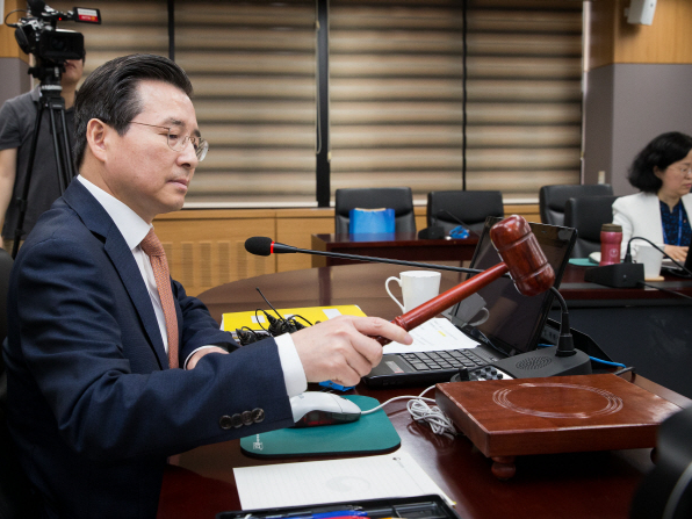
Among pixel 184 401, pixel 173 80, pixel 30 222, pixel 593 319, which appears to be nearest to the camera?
pixel 184 401

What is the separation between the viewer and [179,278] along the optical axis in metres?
4.89

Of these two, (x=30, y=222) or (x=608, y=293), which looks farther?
(x=30, y=222)

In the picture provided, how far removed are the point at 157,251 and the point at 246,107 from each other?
426cm

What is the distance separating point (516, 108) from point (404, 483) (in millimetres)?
5251

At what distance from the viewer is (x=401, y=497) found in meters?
0.62

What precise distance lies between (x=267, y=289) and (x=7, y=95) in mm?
3637

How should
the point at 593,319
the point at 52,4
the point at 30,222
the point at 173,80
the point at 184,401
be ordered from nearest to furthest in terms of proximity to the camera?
the point at 184,401
the point at 173,80
the point at 593,319
the point at 30,222
the point at 52,4

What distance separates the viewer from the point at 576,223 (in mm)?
3356

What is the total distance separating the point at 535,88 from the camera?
17.9 ft

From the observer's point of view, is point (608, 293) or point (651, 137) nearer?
point (608, 293)

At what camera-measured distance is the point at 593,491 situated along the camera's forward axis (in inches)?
26.9

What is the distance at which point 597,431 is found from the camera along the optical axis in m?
0.70

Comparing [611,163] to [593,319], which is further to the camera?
[611,163]

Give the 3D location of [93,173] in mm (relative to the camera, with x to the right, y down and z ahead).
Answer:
(-424, -144, 972)

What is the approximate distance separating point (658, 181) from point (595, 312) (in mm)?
1768

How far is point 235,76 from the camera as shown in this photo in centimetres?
503

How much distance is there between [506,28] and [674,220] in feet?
9.29

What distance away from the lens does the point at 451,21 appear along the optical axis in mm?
5266

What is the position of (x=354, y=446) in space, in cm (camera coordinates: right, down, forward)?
(1, 26, 80)

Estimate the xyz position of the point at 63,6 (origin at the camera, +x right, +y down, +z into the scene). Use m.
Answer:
(-2.34, -2.10, 4.79)

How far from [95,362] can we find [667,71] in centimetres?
576

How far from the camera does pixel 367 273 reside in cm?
243
